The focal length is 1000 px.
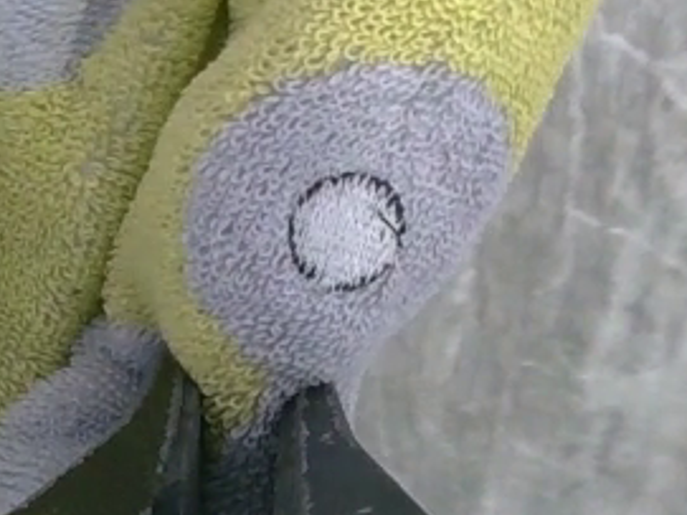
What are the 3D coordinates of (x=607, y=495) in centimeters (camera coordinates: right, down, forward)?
(6.0, 5.4, 22.9)

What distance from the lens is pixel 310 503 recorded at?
3.51 inches

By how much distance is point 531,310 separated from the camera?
0.200 metres

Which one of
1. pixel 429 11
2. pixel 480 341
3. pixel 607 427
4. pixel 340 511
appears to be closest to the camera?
pixel 340 511

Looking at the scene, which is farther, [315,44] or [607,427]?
[607,427]

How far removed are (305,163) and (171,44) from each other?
0.111 feet

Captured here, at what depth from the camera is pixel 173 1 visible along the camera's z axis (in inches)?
5.29

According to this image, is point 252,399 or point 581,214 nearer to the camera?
point 252,399

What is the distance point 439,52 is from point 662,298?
123 millimetres

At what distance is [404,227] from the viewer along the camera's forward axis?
0.119 meters

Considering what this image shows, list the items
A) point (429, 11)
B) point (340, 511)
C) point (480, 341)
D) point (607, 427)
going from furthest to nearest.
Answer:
point (607, 427) > point (480, 341) > point (429, 11) > point (340, 511)

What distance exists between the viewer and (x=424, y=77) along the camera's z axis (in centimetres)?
11.3

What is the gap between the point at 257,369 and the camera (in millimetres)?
121

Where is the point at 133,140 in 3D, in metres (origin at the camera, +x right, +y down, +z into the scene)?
(-0.029, -0.016, 0.138)

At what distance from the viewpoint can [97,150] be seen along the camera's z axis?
13.7 centimetres

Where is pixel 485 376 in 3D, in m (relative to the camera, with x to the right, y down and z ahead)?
(0.028, 0.024, 0.200)

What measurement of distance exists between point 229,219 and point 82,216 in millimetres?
32

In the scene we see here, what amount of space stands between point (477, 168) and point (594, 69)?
8.0 centimetres

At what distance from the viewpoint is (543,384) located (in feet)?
0.683

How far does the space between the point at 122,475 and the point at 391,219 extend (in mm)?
44

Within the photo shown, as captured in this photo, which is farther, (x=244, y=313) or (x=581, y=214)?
(x=581, y=214)

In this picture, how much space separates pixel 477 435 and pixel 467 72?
0.107 m

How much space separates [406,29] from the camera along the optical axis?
0.367ft
